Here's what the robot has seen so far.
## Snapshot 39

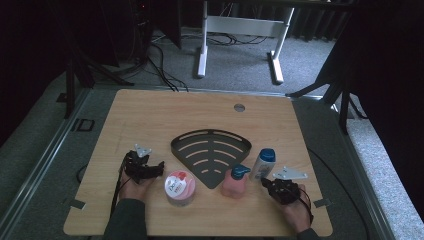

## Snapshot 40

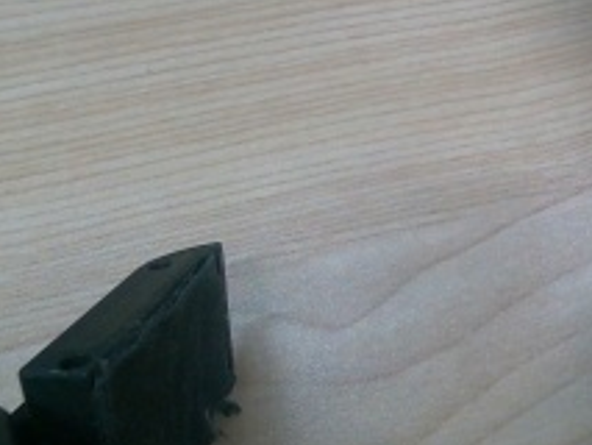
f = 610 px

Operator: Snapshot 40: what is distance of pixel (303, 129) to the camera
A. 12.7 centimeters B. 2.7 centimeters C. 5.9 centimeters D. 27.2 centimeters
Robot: A.
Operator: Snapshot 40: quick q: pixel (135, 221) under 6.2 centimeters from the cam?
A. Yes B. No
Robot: B.
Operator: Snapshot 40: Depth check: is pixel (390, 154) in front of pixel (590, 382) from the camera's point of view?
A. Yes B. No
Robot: B.
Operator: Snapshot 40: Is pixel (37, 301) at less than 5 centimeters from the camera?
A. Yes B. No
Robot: B.
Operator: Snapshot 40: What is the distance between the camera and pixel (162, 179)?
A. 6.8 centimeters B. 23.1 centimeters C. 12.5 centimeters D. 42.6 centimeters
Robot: C.
